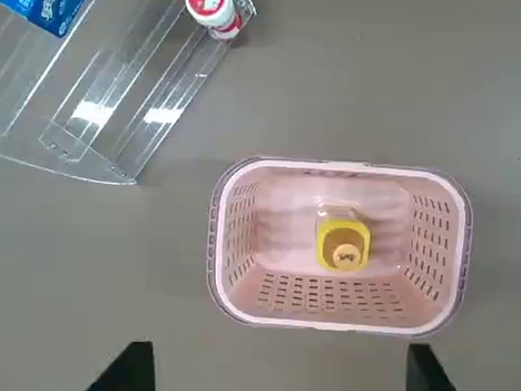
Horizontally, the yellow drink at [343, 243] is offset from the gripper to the right.
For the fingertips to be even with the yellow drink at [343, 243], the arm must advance 0.316 m.
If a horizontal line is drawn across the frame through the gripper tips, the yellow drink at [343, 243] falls above it.
